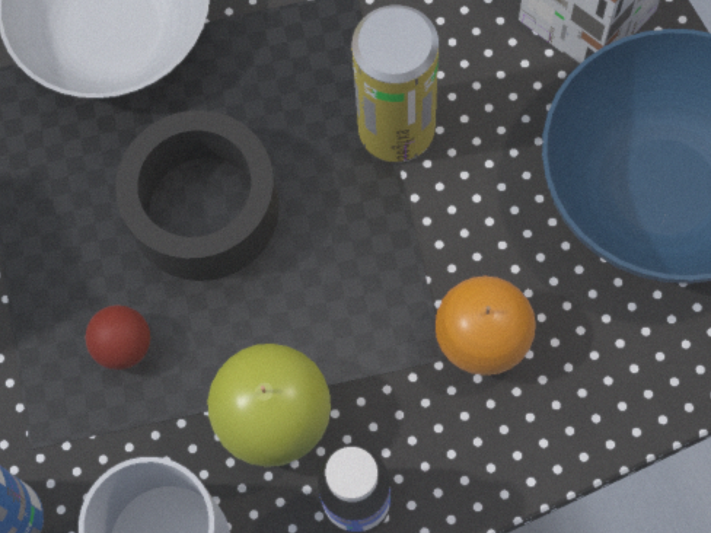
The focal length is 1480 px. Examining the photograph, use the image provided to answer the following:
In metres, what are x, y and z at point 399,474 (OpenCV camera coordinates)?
(0.029, 0.134, 0.959)

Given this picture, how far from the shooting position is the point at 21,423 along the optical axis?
978 millimetres

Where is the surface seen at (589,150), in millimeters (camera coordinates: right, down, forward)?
(158, -78, 1012)

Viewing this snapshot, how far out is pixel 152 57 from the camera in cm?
105.4

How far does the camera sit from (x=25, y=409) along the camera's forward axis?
0.979 meters

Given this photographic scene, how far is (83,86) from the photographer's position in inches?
40.69

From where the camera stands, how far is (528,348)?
94.6 cm

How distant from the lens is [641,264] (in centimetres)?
97.5

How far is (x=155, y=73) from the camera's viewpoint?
3.388 ft

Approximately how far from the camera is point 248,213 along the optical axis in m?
0.967

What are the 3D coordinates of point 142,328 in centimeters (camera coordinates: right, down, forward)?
(-13.9, 4.0, 96.0)

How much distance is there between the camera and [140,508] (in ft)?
3.126
